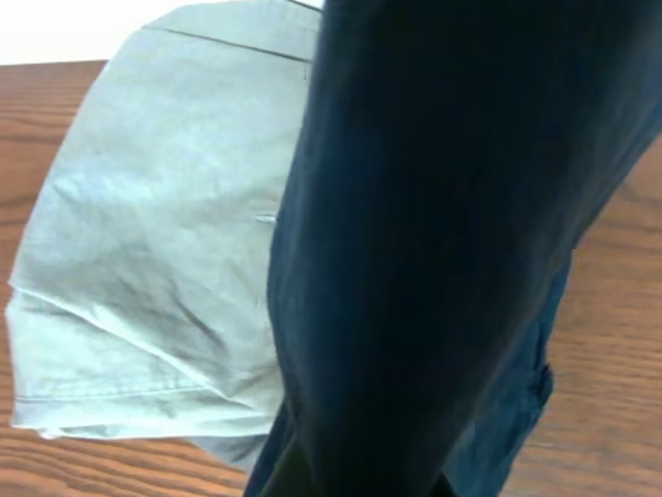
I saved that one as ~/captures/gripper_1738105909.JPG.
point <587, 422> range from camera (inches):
11
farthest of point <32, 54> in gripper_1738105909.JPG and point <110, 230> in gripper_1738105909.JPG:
point <32, 54> in gripper_1738105909.JPG
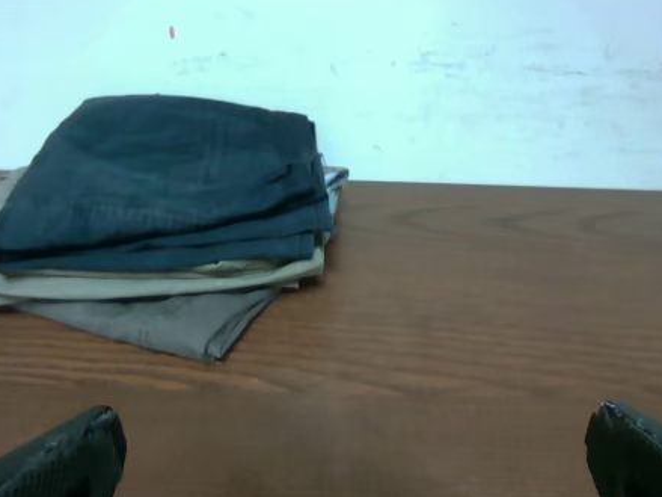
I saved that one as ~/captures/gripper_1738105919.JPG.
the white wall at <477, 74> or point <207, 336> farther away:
white wall at <477, 74>
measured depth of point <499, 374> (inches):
13
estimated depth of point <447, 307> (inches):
15
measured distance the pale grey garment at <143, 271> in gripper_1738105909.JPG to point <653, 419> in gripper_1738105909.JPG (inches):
12
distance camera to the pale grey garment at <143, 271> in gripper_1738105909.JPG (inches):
12
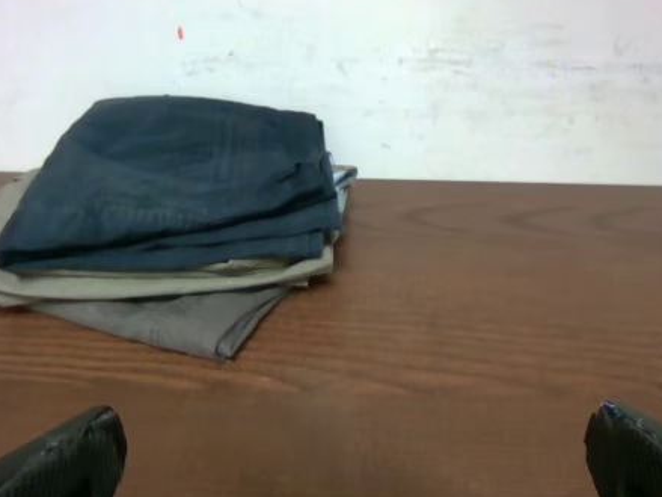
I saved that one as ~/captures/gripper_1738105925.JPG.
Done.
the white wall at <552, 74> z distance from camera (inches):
21
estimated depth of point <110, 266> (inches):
14
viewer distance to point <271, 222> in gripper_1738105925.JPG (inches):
15
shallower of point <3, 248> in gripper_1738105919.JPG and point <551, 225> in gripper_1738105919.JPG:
point <3, 248> in gripper_1738105919.JPG
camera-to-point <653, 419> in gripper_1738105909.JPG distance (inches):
11
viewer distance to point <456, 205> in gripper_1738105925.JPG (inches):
21
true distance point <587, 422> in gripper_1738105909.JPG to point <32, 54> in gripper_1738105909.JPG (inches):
21
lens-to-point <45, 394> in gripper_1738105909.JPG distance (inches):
11
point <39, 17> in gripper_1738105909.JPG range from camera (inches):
15
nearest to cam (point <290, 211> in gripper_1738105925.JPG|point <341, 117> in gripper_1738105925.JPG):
point <290, 211> in gripper_1738105925.JPG
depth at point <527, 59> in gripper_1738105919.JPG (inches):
20
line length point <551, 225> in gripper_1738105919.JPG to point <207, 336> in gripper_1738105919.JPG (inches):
15
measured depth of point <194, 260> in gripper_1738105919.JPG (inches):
14
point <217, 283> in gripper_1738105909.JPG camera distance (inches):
12
